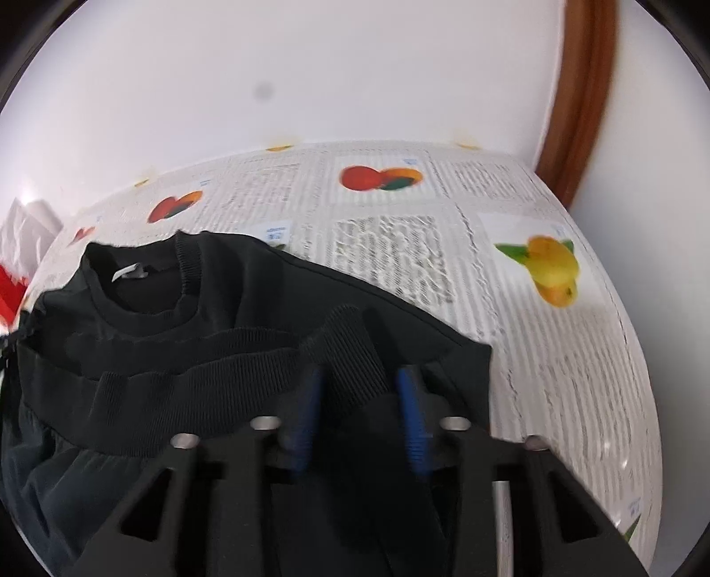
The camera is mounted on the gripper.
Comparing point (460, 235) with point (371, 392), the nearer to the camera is point (371, 392).
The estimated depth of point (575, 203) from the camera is 297 mm.
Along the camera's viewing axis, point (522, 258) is 187 mm out.
